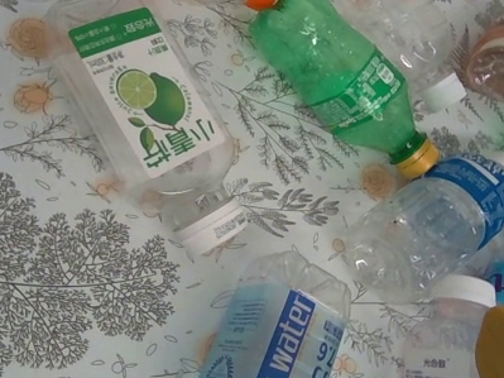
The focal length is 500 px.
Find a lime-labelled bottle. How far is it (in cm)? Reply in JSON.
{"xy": [164, 137], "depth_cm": 27.1}
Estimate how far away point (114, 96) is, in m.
0.267
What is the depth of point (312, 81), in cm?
33.7
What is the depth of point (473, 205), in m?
0.325
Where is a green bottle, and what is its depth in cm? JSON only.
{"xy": [355, 91], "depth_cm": 32.6}
